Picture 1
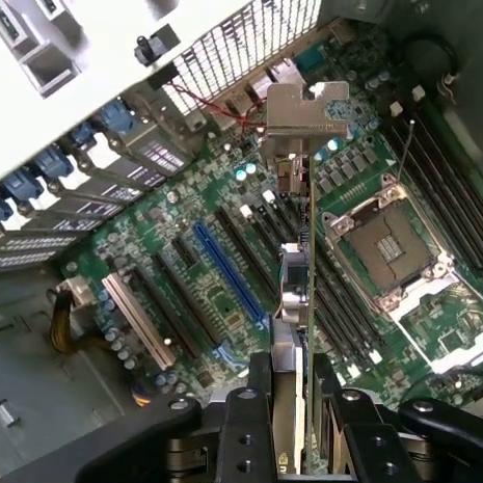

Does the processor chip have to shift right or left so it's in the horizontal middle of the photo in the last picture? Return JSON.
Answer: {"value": "left"}
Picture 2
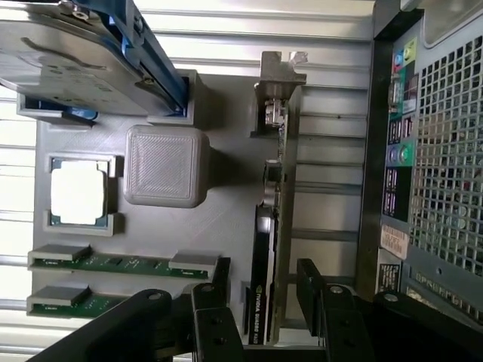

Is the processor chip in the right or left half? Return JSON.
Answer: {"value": "left"}
